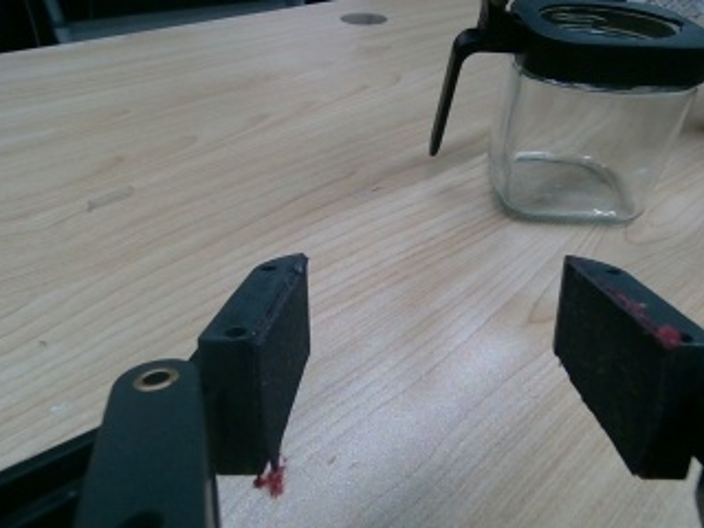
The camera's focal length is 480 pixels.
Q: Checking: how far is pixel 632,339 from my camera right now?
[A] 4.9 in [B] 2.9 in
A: B
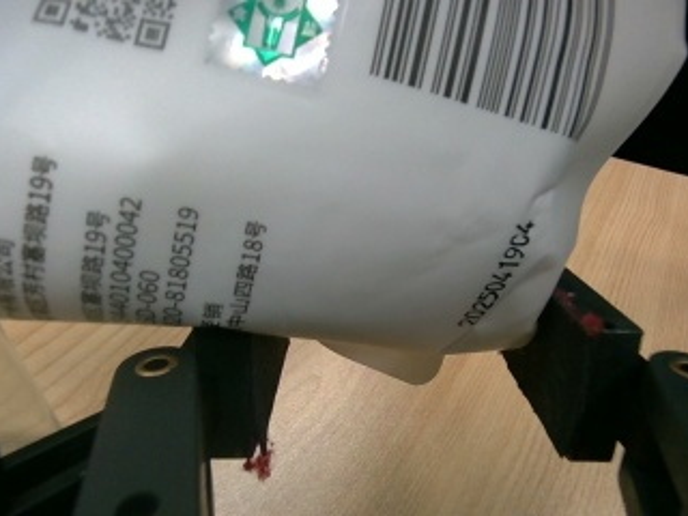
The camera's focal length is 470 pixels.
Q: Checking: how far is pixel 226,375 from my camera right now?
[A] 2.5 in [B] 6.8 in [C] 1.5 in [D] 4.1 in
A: A
